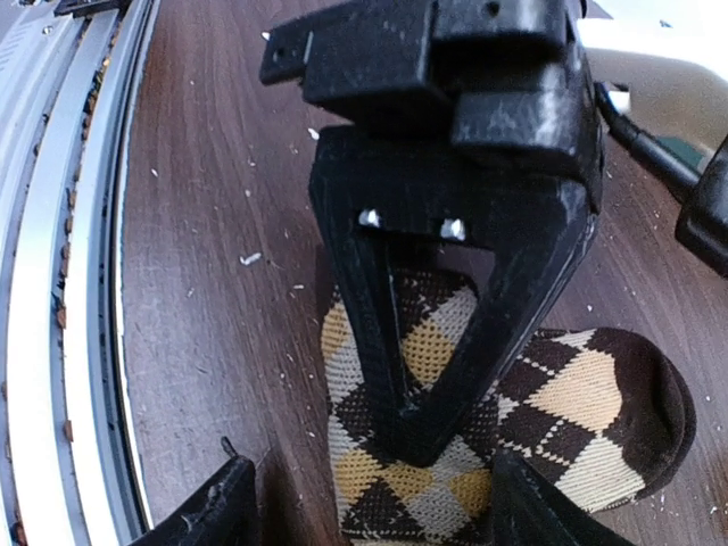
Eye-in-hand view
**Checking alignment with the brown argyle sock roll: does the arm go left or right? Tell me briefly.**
Should be right.

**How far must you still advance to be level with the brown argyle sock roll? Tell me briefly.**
31 millimeters in the pointing direction.

